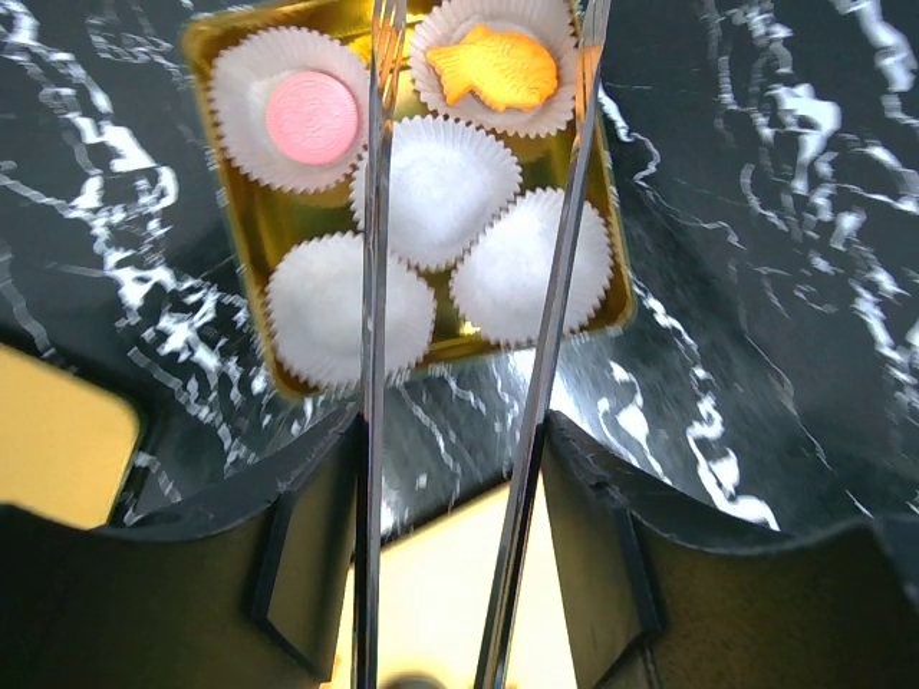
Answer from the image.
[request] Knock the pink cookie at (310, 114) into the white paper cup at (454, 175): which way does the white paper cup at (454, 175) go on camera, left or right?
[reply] Right
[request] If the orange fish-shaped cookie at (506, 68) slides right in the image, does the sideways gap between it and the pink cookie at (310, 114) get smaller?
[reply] No
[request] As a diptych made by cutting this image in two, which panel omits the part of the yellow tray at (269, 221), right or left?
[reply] Right
